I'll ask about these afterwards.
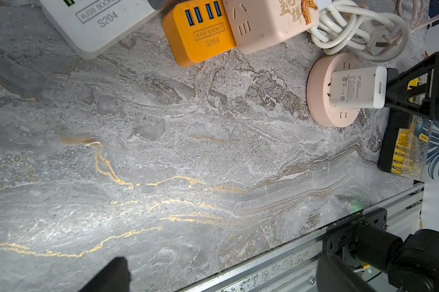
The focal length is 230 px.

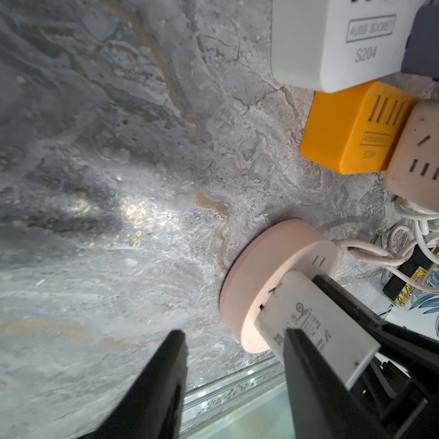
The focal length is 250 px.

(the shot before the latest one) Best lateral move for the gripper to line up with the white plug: right.
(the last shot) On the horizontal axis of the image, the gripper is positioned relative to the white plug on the left.
